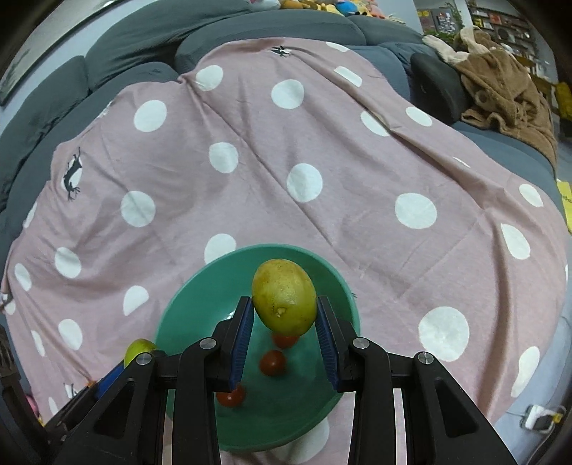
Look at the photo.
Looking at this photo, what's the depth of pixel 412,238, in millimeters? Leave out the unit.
273
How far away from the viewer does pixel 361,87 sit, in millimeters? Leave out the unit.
361
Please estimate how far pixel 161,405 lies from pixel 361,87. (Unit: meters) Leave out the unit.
0.542
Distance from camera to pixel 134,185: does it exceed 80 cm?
no
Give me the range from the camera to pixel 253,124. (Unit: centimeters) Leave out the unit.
37.3
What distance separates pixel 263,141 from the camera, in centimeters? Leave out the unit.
38.1
